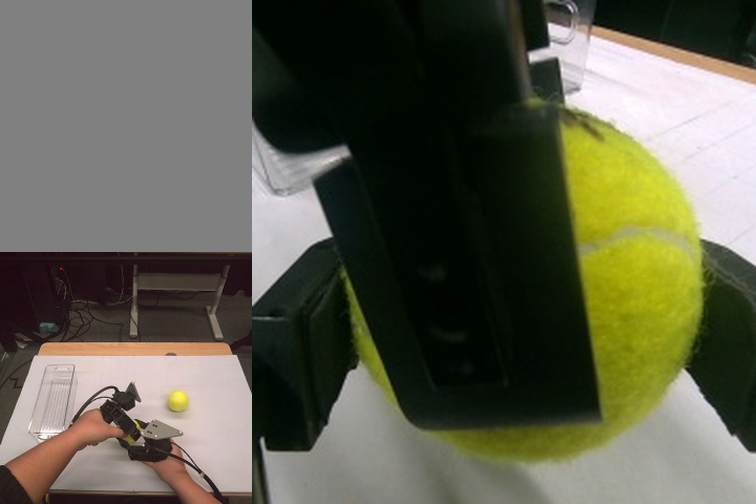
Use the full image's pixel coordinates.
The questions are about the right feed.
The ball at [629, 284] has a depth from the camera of 5 cm.
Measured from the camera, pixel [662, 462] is 14 cm away.
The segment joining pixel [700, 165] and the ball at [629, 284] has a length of 25 cm.
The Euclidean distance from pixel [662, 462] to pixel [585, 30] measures 29 cm.
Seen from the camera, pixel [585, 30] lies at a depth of 33 cm.
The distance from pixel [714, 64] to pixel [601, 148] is 44 cm.
